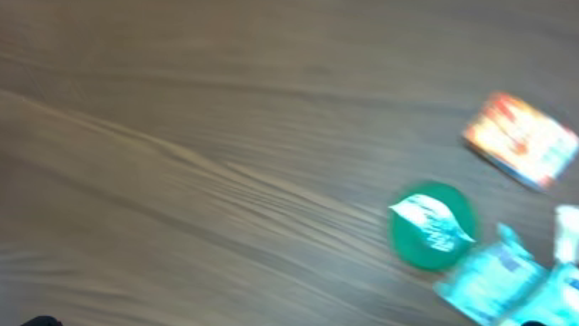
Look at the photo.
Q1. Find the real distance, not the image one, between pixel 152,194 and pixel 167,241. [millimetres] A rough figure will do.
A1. 53 mm.

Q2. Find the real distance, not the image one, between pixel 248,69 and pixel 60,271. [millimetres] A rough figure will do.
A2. 301 mm.

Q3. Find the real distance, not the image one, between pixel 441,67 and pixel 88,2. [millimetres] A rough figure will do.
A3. 421 mm.

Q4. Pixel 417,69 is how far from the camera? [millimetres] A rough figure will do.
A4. 443 mm.

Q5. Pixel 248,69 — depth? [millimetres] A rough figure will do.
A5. 489 mm.

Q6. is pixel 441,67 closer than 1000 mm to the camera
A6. Yes.

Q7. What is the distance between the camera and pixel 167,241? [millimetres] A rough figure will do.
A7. 476 mm.

